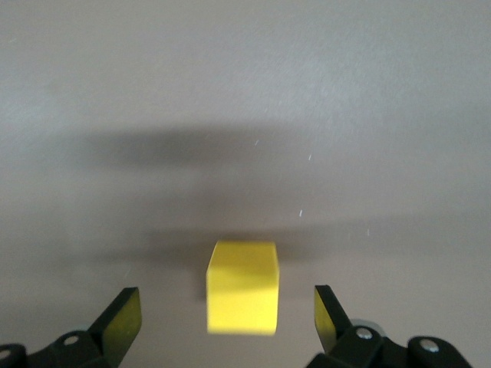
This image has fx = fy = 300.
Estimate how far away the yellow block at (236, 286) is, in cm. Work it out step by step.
Real span ~ 5.1 cm
Endpoints: (205, 286), (278, 288)
Span in pixels = sqrt((278 - 205)**2 + (288 - 286)**2) = 73 px
Depth = focal length * real span / span in pixels = 300 * 5.1 / 73 = 21.0 cm
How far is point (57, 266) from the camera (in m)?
0.263
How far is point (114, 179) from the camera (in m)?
0.243
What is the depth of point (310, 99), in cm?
22.5
